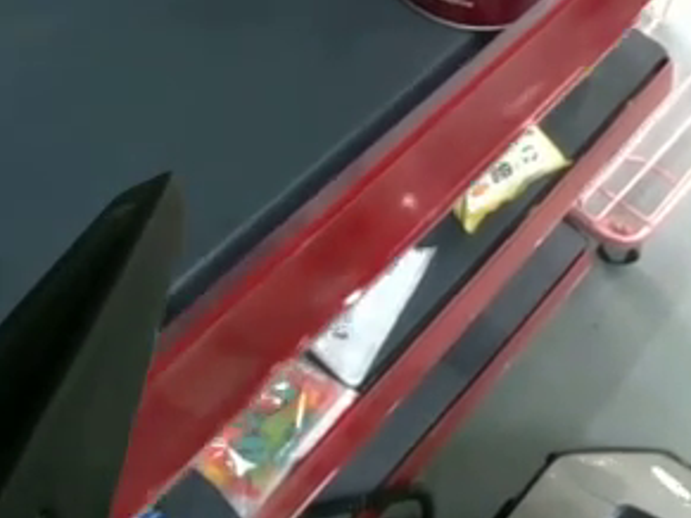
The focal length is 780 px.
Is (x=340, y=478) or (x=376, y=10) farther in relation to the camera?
(x=340, y=478)

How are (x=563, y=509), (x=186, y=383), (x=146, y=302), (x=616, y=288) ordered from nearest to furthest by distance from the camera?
(x=146, y=302) → (x=186, y=383) → (x=563, y=509) → (x=616, y=288)

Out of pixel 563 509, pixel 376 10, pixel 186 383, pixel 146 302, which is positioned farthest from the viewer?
pixel 563 509

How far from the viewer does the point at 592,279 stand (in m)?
1.30

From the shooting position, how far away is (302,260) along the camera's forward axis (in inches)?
9.46

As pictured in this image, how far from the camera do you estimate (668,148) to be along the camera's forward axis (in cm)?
132.7

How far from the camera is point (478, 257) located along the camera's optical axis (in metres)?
0.70

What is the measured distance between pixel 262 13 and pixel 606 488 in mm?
836

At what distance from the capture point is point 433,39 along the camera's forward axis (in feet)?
0.89

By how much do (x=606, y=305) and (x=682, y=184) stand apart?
0.820 ft

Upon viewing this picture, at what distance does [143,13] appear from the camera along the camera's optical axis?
0.888ft

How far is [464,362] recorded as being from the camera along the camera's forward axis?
1.07m

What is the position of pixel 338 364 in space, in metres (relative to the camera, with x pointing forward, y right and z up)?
(0.635, -0.005, -0.086)

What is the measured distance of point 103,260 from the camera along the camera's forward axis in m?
0.11

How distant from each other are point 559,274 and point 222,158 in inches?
38.13

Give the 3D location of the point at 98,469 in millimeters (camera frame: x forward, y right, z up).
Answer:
(97, -29, -25)

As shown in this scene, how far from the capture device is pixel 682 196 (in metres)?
1.28

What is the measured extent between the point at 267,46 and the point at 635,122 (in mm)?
648

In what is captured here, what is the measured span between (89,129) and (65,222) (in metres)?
0.03

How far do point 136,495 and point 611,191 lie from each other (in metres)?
1.13

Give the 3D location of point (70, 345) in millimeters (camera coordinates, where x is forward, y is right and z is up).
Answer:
(93, -31, -10)

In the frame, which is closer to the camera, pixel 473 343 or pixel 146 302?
pixel 146 302
